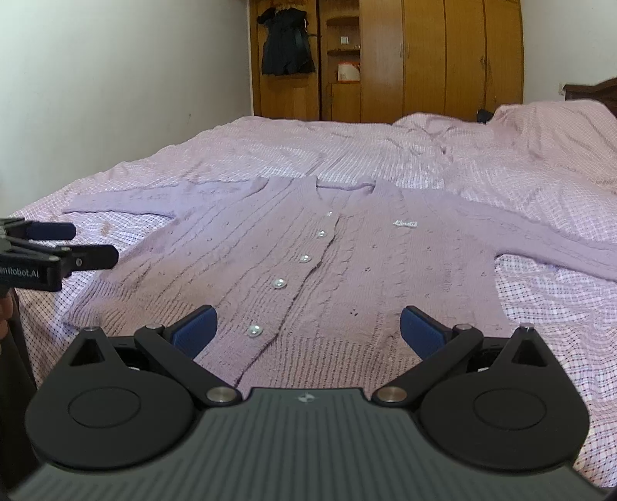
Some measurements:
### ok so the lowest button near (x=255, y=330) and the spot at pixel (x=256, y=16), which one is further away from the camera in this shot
The spot at pixel (x=256, y=16), by depth.

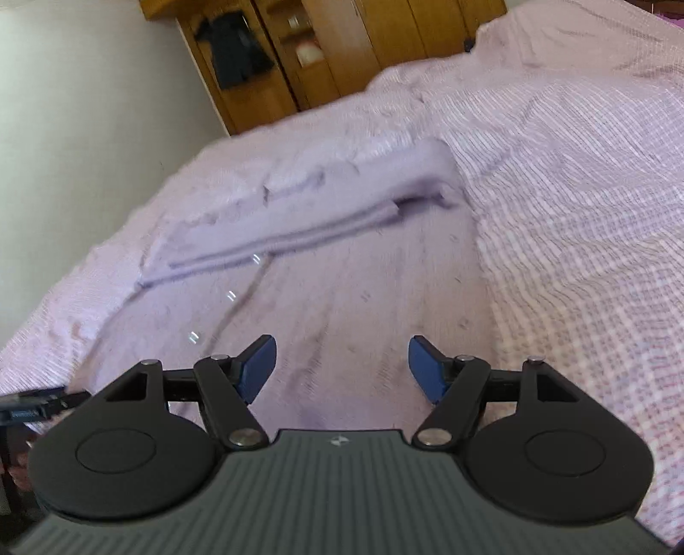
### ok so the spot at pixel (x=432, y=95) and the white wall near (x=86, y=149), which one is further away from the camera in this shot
The white wall near (x=86, y=149), by depth.

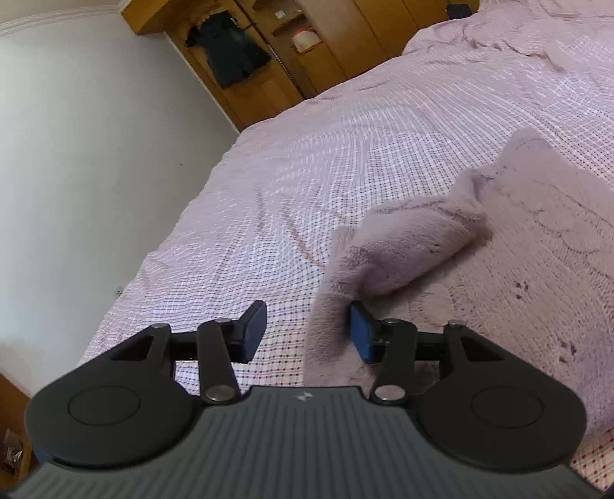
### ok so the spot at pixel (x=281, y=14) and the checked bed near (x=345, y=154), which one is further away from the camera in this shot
The spot at pixel (x=281, y=14), by depth.

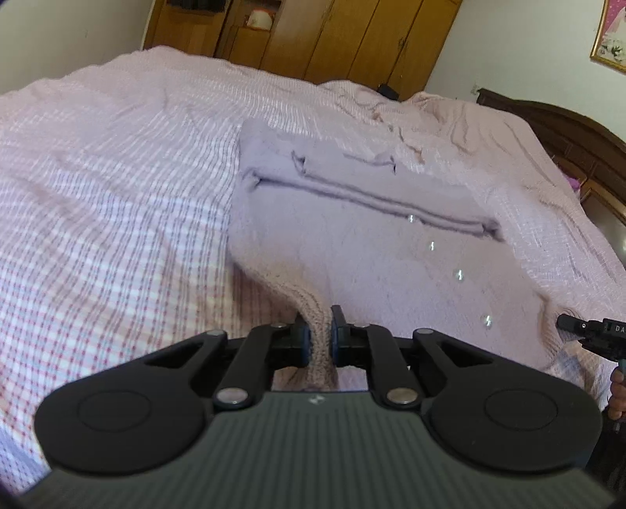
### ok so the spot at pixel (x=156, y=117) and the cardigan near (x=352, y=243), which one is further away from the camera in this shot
The spot at pixel (x=156, y=117), by depth.

